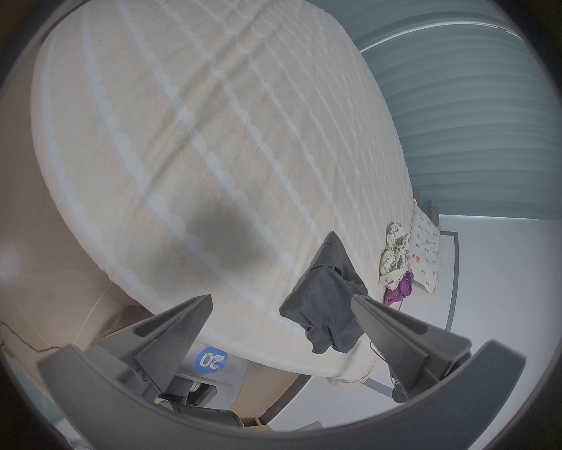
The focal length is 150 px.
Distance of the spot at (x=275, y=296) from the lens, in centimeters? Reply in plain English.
The camera is 21.8 cm from the spot at (x=275, y=296).
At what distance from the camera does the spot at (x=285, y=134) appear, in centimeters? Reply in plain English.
22.3 cm from the camera.
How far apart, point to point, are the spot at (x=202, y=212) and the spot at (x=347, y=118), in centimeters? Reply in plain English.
That's roughly 43.2 cm.
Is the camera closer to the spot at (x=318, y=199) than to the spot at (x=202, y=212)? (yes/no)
no
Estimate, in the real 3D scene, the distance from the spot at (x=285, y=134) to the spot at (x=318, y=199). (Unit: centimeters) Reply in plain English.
Best guess: 12.6 cm.
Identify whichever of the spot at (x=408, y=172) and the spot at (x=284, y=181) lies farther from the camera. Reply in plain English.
That would be the spot at (x=408, y=172).
